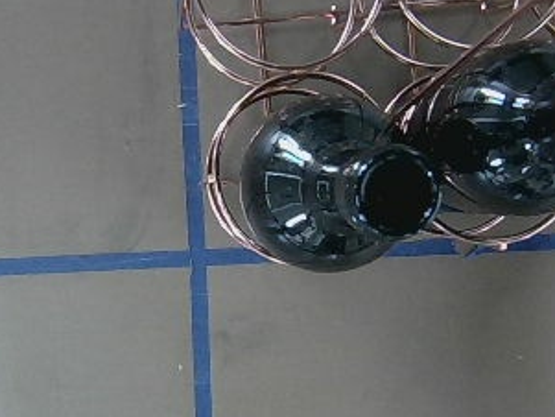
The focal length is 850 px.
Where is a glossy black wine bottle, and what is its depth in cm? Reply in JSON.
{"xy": [334, 187], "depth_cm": 28.1}
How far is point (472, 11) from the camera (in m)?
0.494
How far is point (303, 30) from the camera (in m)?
0.489
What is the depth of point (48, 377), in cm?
50.0
